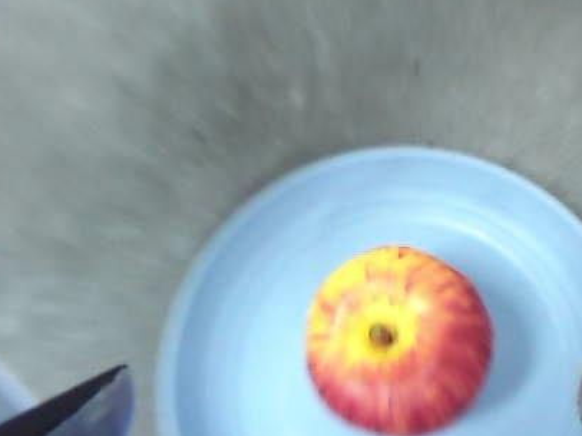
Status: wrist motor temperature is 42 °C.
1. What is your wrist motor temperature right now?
My wrist motor temperature is 42 °C.
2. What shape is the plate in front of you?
The plate is round.
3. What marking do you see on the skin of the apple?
The apple's skin has red streaks over yellow.
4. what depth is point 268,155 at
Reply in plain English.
Maybe 35.0 cm.
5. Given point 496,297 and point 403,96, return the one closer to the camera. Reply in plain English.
Point 496,297 is in front.
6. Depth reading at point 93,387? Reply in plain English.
I'd estimate 10.1 cm.
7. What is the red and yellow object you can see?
It is an apple.
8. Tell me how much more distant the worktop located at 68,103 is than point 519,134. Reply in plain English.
7.9 cm behind.
